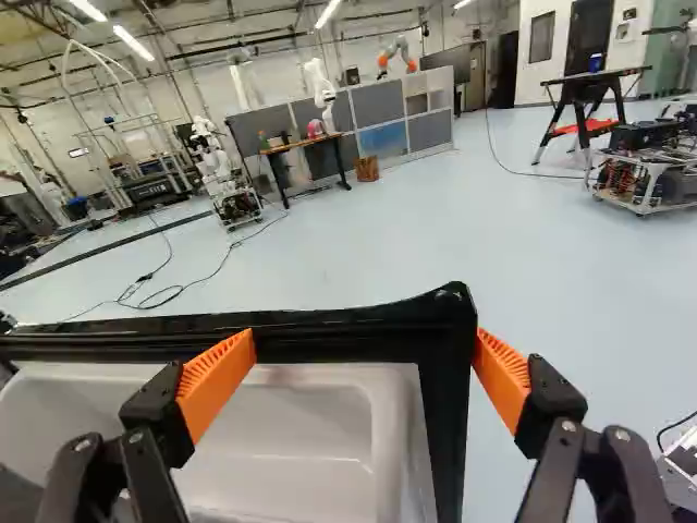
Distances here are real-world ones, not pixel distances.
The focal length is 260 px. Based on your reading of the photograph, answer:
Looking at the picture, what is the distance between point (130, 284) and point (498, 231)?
10.498 feet

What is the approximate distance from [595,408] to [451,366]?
40.80 inches

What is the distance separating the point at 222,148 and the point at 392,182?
6.821ft

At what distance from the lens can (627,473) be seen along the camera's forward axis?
0.275ft

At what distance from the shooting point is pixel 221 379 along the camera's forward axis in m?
0.137

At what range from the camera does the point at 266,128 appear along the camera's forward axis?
330.6 centimetres

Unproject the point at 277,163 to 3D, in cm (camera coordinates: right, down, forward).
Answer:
(-114.3, -151.3, 358.5)

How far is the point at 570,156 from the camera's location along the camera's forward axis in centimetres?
305.7

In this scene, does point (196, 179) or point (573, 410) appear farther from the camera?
point (196, 179)

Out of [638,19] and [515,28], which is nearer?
[638,19]

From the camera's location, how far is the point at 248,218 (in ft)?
10.153

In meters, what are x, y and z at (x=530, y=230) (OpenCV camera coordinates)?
(1.223, -0.305, 1.846)

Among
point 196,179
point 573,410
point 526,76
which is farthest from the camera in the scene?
point 526,76

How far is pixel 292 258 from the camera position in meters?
2.147

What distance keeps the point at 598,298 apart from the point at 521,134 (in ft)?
14.942

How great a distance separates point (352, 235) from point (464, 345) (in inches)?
86.68

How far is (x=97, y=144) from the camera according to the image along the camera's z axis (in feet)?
16.919

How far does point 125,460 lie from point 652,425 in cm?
123.3

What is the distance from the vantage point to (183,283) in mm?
2158

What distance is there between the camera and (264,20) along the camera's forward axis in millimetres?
6206

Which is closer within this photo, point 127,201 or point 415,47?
point 127,201

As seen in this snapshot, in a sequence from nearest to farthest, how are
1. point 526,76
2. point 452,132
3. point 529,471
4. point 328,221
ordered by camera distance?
point 529,471
point 328,221
point 452,132
point 526,76

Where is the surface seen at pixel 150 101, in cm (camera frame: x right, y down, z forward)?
(-490.2, -402.6, 593.9)
